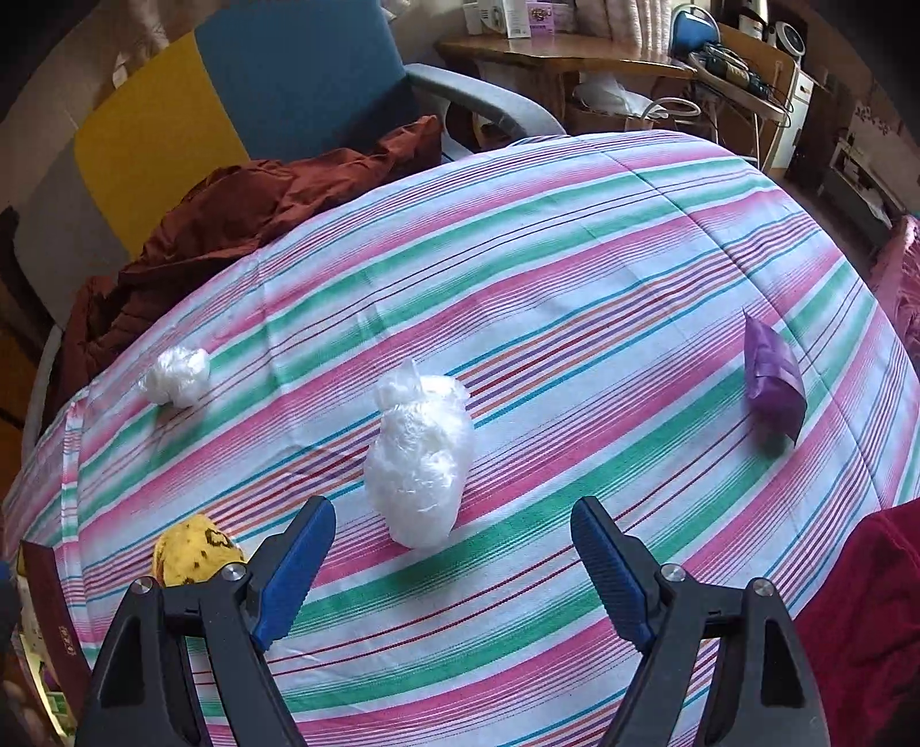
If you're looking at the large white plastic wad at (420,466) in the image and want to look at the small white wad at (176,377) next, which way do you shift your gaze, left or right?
left
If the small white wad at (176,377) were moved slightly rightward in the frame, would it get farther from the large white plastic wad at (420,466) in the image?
no
